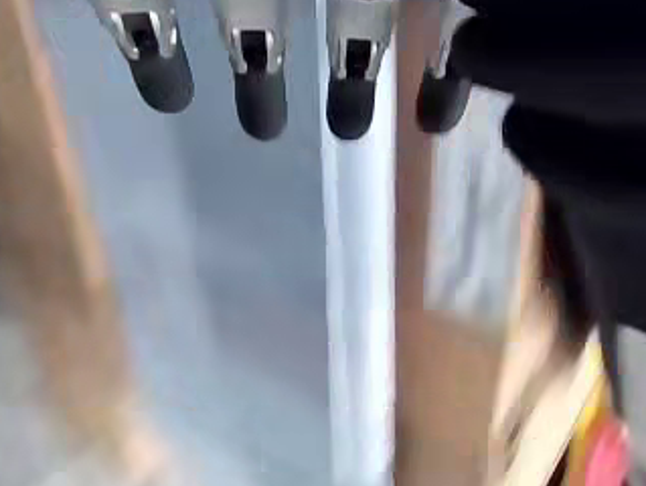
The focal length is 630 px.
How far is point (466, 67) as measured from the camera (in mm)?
124

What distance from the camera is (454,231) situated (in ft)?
1.090

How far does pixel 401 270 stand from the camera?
363 mm

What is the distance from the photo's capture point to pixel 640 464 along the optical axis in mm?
207

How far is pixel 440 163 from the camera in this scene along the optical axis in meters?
0.321

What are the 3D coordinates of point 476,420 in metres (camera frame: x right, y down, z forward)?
(0.092, 0.105, 0.367)

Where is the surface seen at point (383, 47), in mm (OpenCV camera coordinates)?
(13, -40, 133)

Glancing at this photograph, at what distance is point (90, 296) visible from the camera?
0.586 metres

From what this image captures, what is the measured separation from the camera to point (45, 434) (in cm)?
67.6

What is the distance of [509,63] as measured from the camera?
108 mm

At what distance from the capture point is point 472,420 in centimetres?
36.9

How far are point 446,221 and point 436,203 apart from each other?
0.011m

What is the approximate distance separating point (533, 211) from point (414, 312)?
0.097 meters

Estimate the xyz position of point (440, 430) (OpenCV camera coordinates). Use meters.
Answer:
(0.074, 0.118, 0.388)
